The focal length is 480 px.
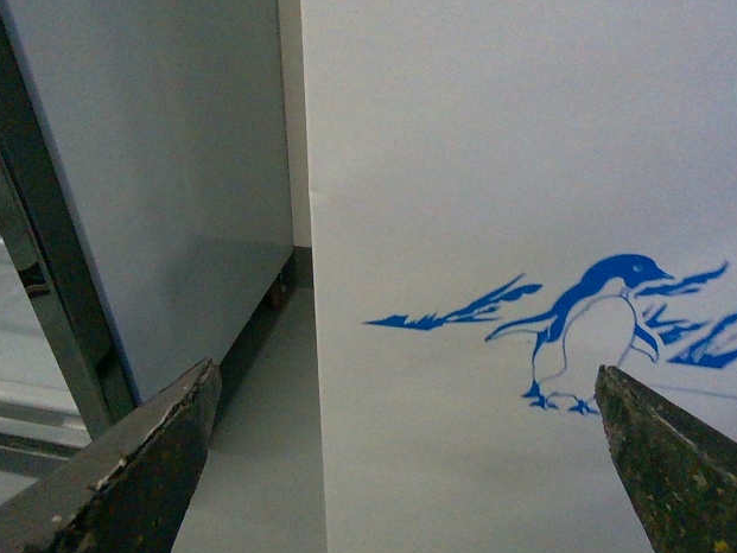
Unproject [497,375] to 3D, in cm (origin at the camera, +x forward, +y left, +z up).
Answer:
(29.9, -8.2, -6.3)

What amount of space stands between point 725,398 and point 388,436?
0.21 m

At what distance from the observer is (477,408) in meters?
0.32

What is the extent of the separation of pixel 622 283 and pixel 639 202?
0.05m

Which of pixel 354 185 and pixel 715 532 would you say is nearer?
pixel 715 532

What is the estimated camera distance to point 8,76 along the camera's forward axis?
0.33m

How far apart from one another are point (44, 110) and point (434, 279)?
332mm

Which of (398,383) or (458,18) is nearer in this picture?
(458,18)

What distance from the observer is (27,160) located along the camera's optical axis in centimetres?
35.3

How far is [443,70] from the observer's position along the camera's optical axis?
218 millimetres

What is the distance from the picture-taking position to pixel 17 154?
34.4 centimetres

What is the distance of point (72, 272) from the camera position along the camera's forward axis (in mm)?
408

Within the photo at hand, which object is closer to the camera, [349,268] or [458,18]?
[458,18]

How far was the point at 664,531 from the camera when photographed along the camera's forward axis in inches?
3.12

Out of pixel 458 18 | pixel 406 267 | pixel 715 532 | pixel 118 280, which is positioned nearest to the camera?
pixel 715 532

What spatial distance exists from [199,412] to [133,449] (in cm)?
1.8

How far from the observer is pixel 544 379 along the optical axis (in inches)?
11.55

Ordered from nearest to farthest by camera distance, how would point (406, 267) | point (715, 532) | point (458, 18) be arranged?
point (715, 532) → point (458, 18) → point (406, 267)

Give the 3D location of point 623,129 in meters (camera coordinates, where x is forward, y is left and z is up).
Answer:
(0.223, -0.120, 0.069)

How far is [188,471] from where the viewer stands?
85 millimetres

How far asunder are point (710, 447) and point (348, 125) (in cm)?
20.4

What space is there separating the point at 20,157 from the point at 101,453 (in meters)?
0.37

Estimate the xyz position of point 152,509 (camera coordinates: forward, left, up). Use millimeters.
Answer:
(74, 34, -37)
